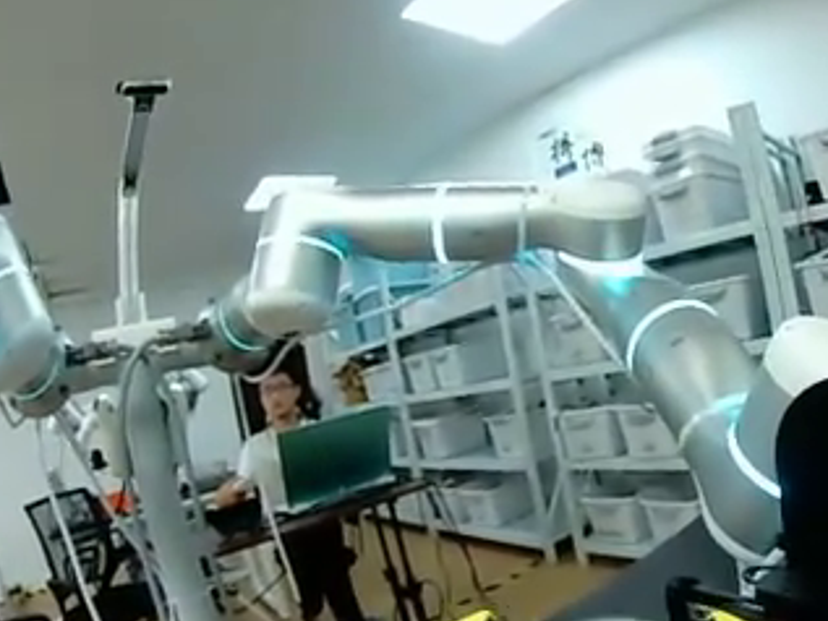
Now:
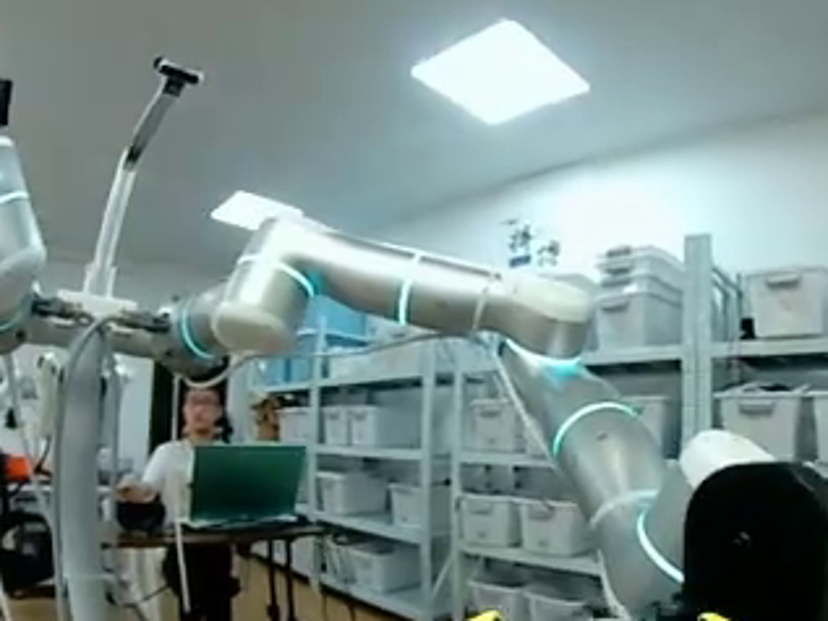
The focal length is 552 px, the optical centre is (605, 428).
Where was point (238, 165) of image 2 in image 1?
[252, 151]
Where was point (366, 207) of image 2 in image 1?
[399, 155]
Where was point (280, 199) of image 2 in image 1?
[308, 171]
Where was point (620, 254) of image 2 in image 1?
[665, 140]
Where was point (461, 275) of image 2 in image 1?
[494, 197]
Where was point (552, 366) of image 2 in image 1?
[612, 271]
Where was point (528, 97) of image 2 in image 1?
[532, 9]
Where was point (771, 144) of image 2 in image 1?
[794, 3]
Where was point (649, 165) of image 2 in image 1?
[674, 47]
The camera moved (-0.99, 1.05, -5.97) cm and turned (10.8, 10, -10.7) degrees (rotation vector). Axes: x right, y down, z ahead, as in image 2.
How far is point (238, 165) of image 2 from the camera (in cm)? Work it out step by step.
Match in image 1: (252, 151)
Lens distortion: too large to triangulate
Depth ≈ 263.5 cm
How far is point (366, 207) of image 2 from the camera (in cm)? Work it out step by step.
Match in image 1: (399, 155)
Lens distortion: too large to triangulate
Depth ≈ 339.6 cm
